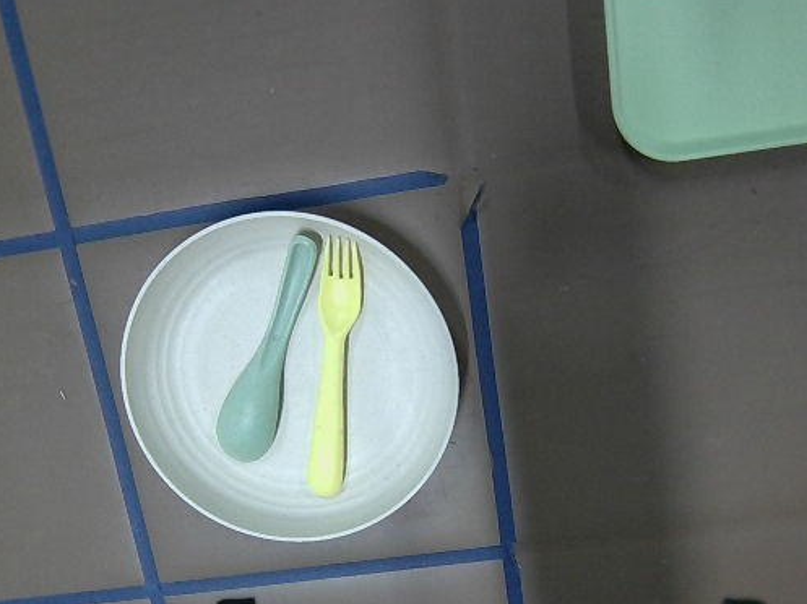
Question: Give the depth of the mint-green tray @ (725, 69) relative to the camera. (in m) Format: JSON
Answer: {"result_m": 0.421}

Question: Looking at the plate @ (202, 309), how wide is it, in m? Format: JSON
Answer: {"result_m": 0.205}

